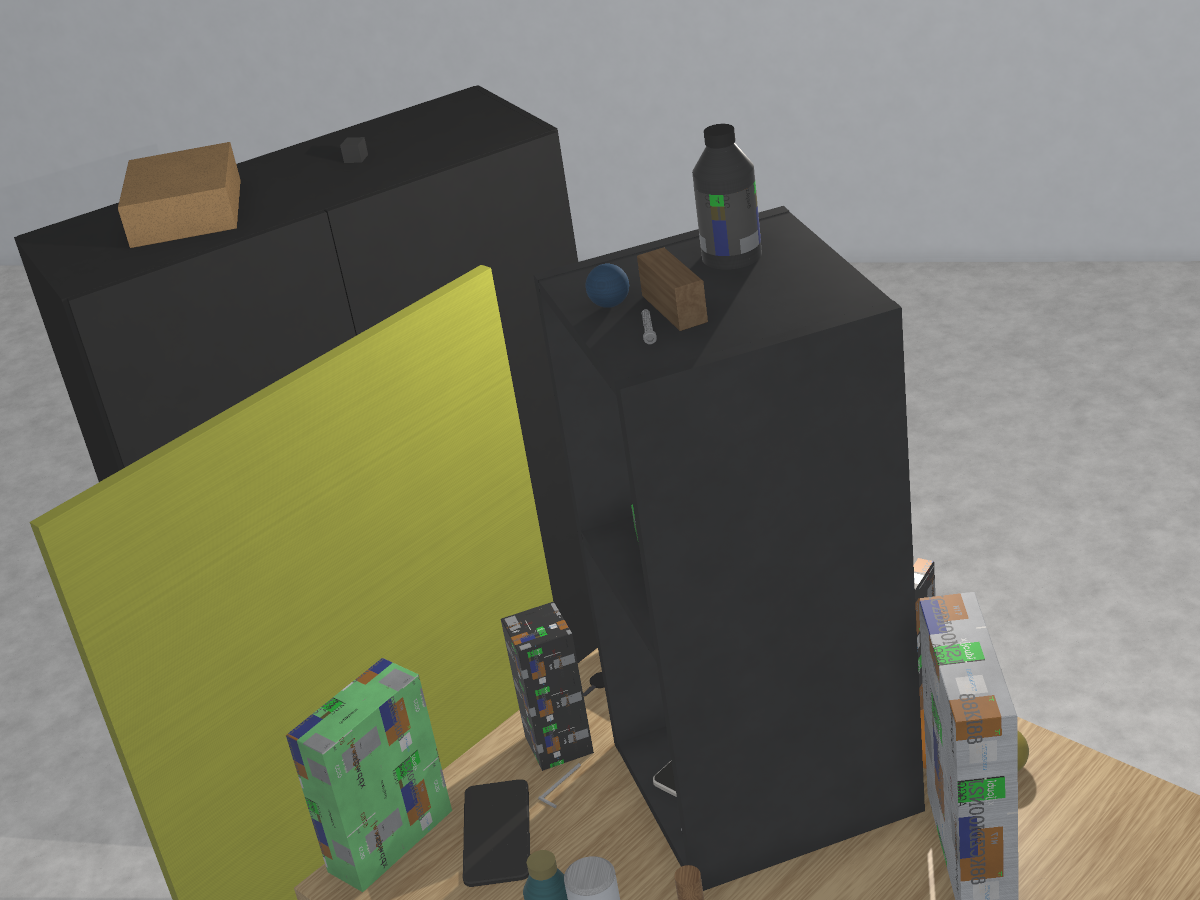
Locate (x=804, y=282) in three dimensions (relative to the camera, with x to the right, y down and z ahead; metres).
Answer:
(0.199, -0.163, 1.681)

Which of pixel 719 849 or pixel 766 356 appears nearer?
pixel 766 356

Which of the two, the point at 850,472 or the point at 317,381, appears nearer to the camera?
the point at 850,472

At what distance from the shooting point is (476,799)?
6.751ft

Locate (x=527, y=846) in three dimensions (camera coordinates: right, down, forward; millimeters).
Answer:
(-83, 456, 1981)

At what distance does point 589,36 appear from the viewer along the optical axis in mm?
4833

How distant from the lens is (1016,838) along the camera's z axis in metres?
1.743

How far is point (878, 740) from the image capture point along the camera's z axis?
1876 mm

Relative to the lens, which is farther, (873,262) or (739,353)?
(873,262)

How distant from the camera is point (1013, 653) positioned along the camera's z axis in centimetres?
347.5

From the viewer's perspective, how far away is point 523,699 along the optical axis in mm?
2069

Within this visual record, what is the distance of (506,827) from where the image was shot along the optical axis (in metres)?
2.011

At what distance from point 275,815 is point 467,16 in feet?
10.023

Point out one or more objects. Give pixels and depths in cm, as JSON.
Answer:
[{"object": "block", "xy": [672, 289], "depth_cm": 161.2}, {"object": "box", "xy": [969, 749], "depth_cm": 167.8}]

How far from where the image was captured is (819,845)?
75.79 inches

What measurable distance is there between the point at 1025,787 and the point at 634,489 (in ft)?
2.201

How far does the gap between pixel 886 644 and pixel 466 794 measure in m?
0.567

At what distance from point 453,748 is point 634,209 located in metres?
2.757
